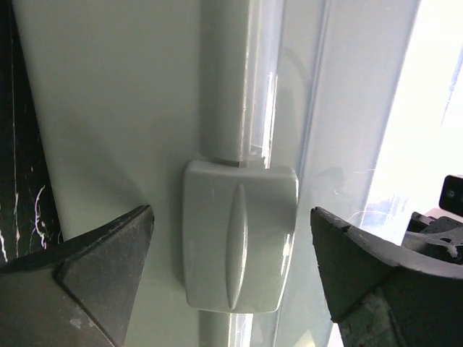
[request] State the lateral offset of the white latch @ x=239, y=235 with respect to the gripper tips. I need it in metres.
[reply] Roughly 0.005m to the right for the white latch @ x=239, y=235.
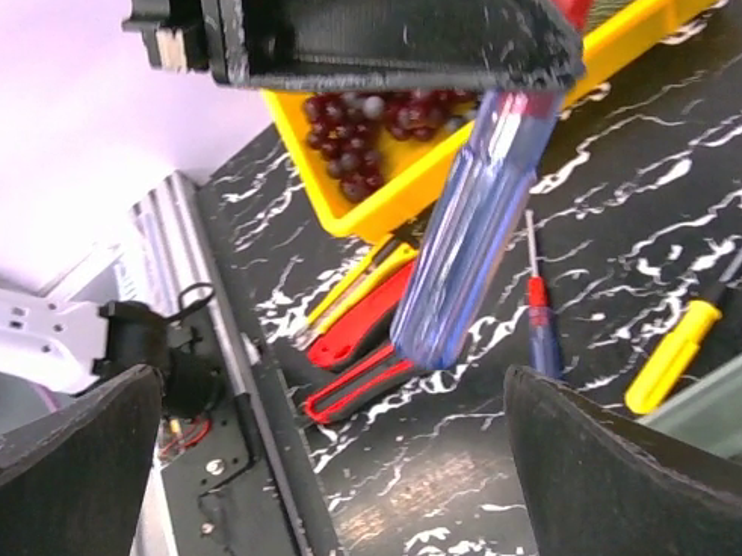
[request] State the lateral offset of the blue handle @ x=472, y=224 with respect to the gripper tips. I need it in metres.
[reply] Roughly 0.039m to the right for the blue handle @ x=472, y=224.
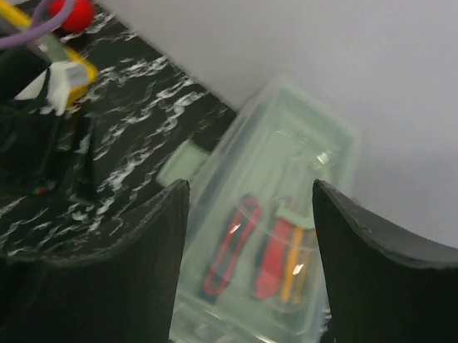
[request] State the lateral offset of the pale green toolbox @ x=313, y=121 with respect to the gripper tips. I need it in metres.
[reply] Roughly 0.100m to the right for the pale green toolbox @ x=313, y=121.
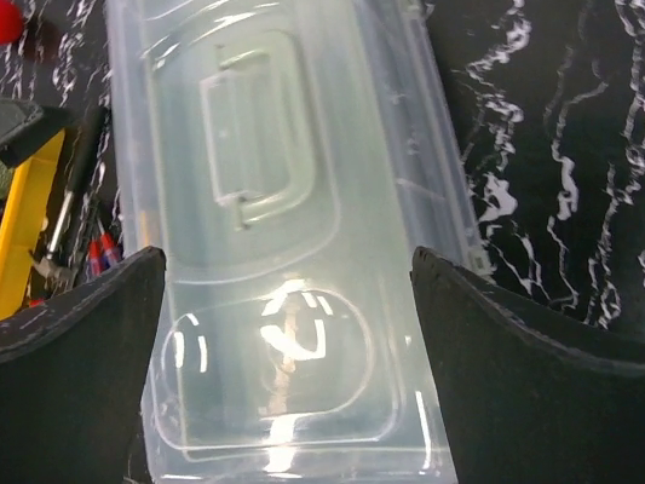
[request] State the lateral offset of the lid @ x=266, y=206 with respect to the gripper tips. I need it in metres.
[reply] Roughly 0.014m to the left for the lid @ x=266, y=206.
